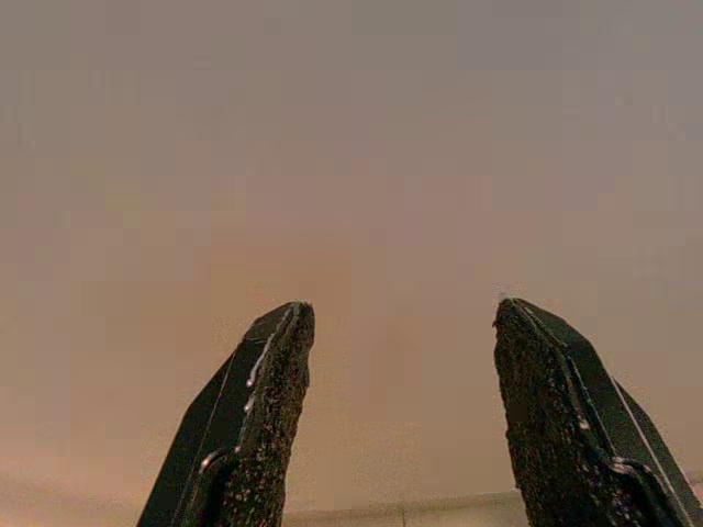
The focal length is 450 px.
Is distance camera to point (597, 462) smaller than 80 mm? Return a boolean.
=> True
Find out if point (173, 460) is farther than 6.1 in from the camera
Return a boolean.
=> False
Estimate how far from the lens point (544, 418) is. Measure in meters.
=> 0.078
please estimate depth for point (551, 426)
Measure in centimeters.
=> 7.5
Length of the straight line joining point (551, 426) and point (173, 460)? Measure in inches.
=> 2.4
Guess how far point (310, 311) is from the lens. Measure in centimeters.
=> 11.6
